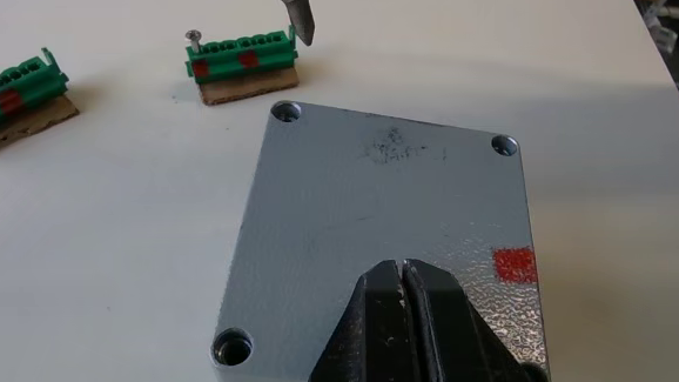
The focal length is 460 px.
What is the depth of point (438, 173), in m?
0.125
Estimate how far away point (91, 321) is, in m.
0.146
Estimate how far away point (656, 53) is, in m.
0.266
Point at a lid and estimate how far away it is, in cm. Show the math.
Position in the image: (380, 210)
Edges: (230, 270), (530, 232)
Size in the image = sqrt((530 - 230)^2 + (270 - 232)^2) = 302 px
Actual size ≈ 7.5 cm
Distance = focal length * actual size / size in the image = 460 * 7.5 / 302 = 11.4 cm
